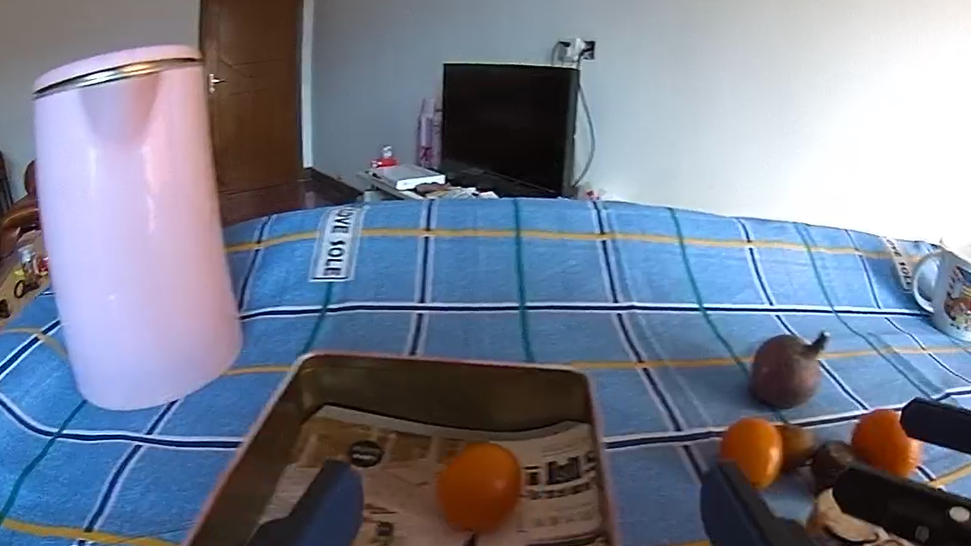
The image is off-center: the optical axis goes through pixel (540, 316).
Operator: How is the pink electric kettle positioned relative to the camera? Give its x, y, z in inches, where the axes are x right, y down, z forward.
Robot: (-8.9, -2.2, 9.2)
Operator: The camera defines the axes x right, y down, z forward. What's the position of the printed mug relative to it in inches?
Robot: (18.3, -1.7, 16.5)
